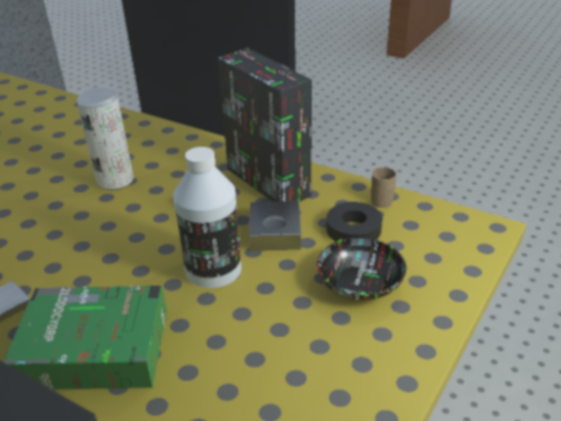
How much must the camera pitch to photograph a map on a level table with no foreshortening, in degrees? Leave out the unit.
55
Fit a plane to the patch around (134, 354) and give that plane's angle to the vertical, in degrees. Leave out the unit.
89
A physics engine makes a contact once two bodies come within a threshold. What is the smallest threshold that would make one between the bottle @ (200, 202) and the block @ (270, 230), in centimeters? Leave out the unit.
2.1
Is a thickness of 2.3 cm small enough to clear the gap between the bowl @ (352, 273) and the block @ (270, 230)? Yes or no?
yes
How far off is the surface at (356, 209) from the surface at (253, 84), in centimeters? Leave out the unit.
20.5
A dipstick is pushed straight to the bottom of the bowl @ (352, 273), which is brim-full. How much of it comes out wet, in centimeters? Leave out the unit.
2.5
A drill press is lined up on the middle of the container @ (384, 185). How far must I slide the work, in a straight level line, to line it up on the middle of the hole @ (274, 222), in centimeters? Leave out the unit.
16.4
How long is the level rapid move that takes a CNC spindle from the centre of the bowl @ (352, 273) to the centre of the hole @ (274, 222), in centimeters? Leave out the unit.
13.3
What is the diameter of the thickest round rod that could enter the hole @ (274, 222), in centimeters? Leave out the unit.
3.0
